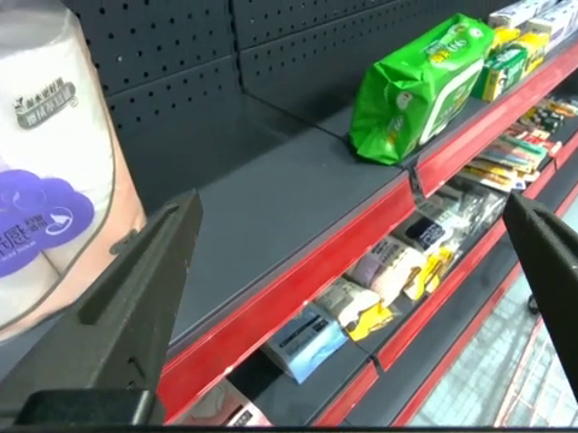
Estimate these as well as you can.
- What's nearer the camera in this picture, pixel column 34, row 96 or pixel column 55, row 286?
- Looks like pixel column 34, row 96.
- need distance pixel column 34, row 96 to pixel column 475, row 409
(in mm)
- Best guess: 1272 mm.
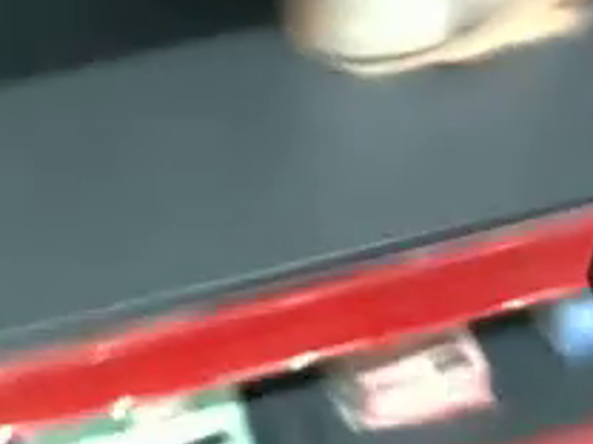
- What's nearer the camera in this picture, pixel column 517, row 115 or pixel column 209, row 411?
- Looks like pixel column 517, row 115.
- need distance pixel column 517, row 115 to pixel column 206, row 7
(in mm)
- Best guess: 159 mm.
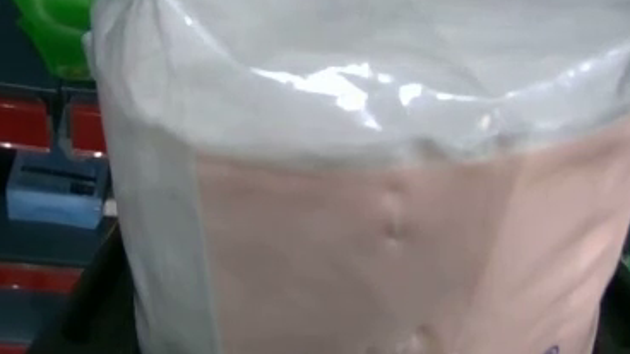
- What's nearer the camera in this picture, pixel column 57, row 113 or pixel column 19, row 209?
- Looks like pixel column 57, row 113.
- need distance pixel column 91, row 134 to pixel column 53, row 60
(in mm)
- Best guess: 55 mm.
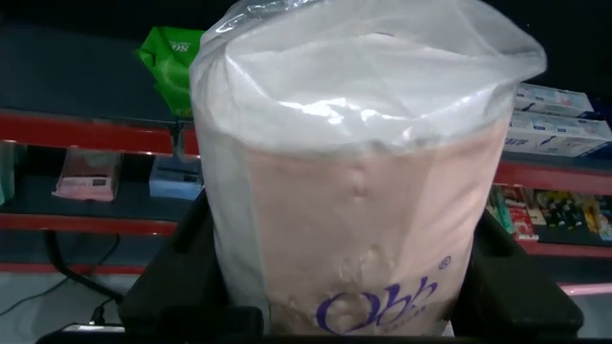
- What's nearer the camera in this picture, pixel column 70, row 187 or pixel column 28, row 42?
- Looks like pixel column 28, row 42.
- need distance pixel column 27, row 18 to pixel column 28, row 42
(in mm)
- Best guess: 41 mm.
